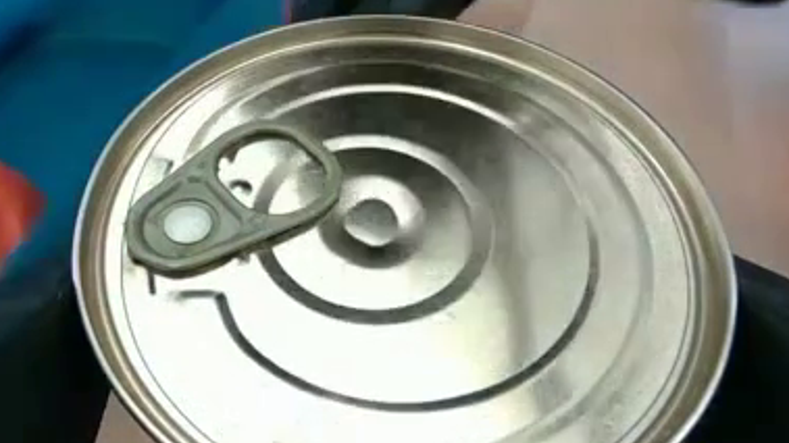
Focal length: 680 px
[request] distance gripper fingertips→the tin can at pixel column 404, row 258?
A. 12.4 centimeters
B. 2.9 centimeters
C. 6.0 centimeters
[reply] B
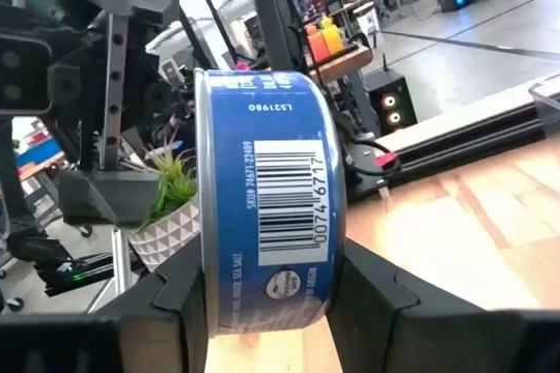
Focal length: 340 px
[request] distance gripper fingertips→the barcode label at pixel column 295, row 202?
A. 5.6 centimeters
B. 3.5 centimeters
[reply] B
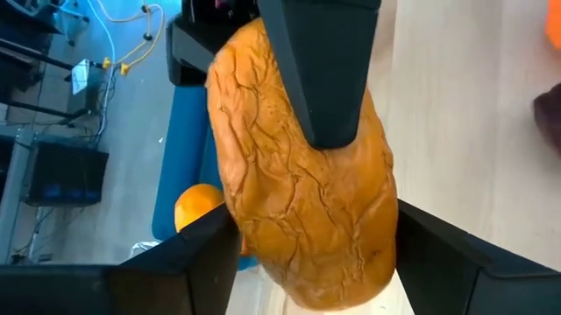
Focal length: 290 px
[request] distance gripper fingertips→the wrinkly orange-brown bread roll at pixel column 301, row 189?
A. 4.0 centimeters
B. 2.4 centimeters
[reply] A
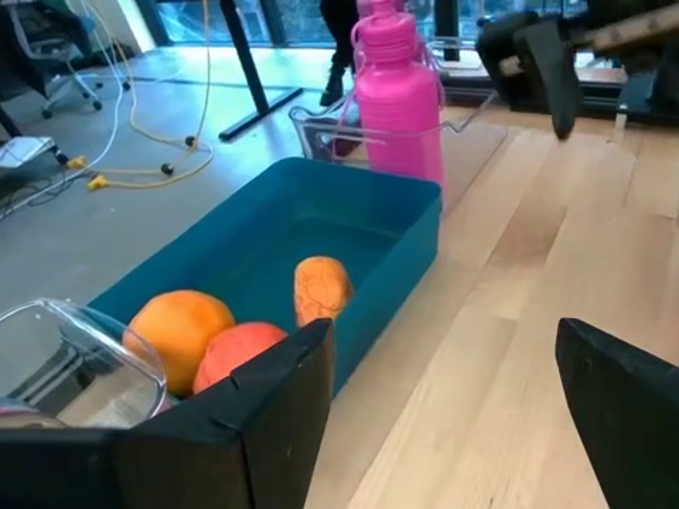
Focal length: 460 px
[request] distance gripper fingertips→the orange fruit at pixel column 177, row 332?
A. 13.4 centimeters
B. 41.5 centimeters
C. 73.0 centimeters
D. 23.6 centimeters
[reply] D
